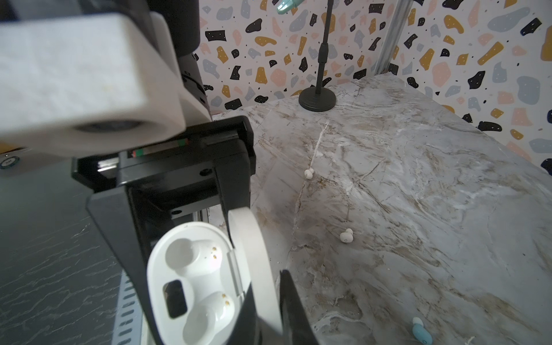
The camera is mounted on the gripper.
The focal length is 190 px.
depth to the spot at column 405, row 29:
24.6 inches.
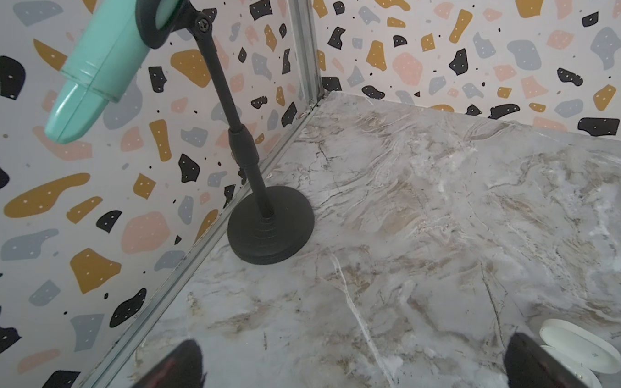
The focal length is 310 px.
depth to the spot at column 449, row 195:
16.1 inches.
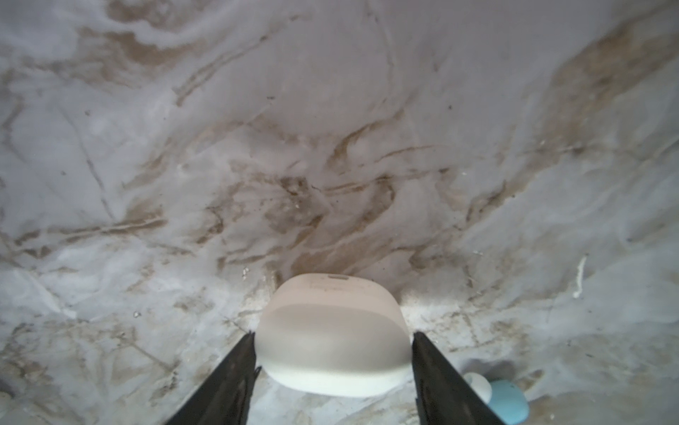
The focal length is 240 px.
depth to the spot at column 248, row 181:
3.8 inches.
